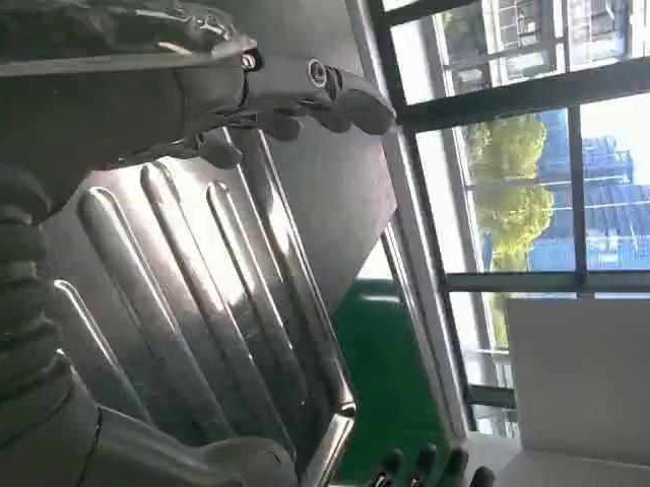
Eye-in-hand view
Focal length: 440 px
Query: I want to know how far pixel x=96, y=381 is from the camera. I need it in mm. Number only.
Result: 194
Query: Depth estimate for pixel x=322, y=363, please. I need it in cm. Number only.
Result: 34.7
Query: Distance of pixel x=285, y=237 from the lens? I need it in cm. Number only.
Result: 31.8
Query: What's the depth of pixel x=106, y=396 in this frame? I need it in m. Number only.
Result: 0.197
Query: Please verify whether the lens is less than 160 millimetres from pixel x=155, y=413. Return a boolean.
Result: False
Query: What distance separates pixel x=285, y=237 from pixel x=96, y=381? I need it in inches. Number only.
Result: 6.3
